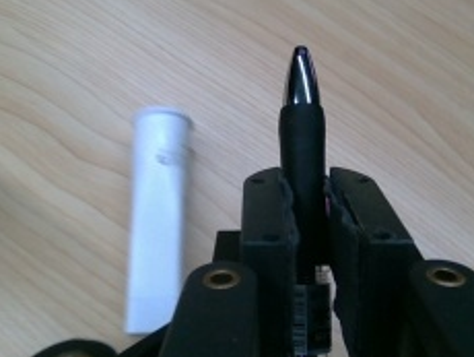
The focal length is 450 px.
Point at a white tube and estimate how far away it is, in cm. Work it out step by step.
Location: (163, 124)
Edge pixels: (133, 219), (184, 222)
Size in the image = √((184 - 133)² + (222 - 219)²) = 51 px
True size ≈ 1.9 cm
Depth = focal length × true size / size in the image = 450 × 1.9 / 51 = 16.8 cm
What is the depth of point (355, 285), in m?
0.077
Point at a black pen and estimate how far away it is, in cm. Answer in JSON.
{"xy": [301, 118], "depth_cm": 9.5}
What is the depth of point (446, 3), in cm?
27.4
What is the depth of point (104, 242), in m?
0.183
